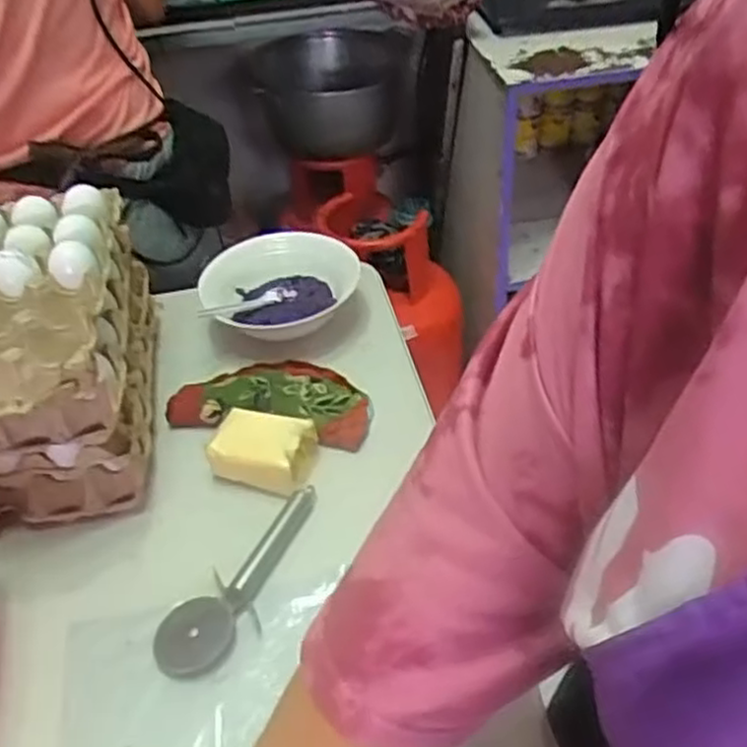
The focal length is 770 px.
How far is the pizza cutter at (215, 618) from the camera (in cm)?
60.7
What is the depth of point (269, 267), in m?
0.819
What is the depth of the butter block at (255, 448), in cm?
68.9
